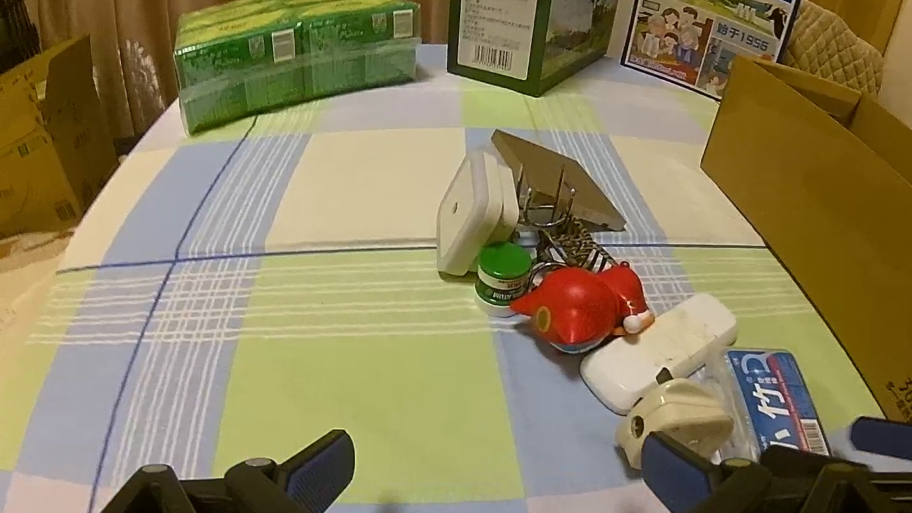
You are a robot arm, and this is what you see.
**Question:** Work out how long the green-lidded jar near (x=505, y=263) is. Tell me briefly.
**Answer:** About 44 mm.

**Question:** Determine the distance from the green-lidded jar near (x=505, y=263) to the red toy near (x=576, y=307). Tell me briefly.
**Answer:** About 51 mm apart.

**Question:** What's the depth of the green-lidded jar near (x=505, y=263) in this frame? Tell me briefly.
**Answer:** Estimated at 263 mm.

